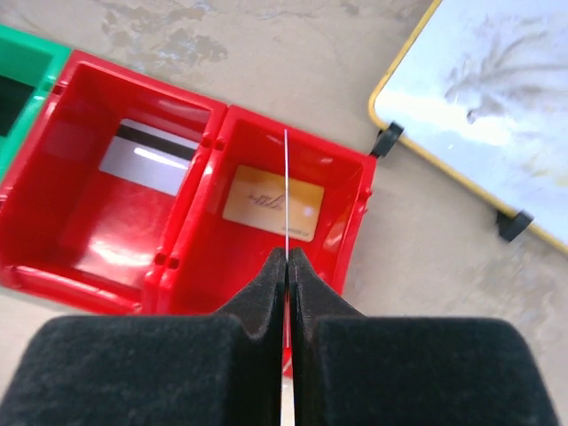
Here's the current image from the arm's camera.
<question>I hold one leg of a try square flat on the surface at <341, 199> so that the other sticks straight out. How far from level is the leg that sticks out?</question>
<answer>5 deg</answer>
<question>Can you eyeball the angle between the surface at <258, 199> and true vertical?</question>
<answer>89 deg</answer>
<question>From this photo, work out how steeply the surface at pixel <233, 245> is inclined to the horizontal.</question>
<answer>2 deg</answer>
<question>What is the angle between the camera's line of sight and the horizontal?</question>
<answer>77 deg</answer>
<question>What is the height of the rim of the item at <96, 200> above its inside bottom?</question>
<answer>7.6 centimeters</answer>
